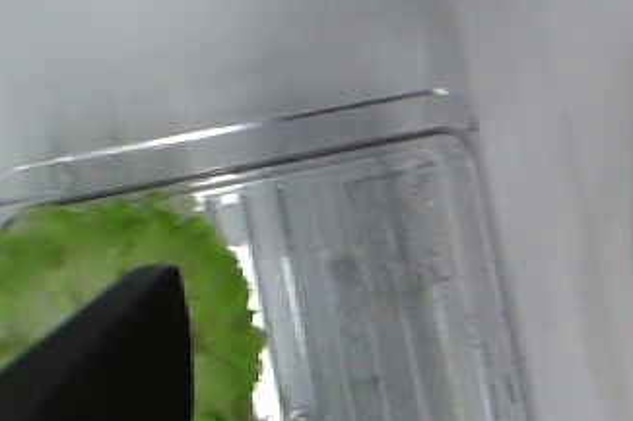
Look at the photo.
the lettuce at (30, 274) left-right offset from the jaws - Left: 11.0 cm.
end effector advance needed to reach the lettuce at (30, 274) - 11.6 cm.
